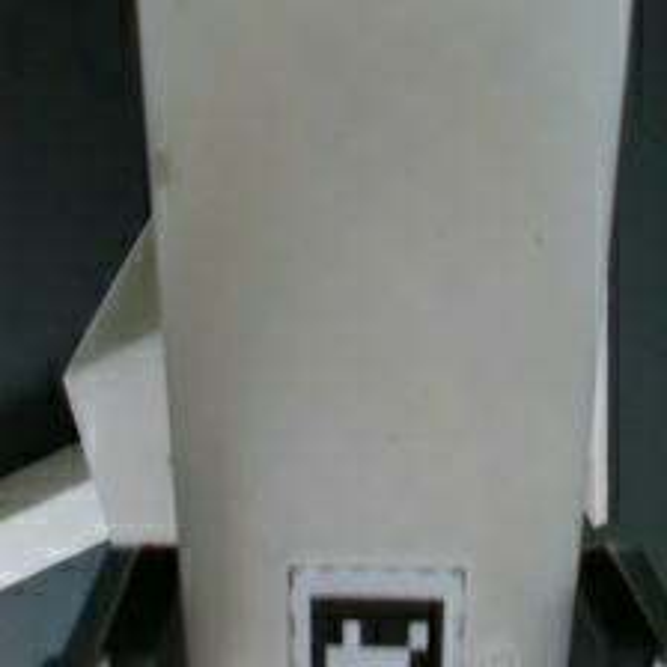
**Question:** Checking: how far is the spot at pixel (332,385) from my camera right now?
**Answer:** Close to 6.3 cm.

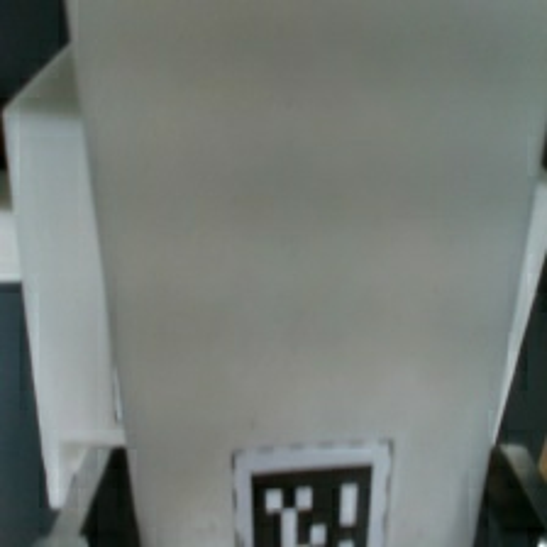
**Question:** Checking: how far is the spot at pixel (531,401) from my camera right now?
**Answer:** Close to 28.8 cm.

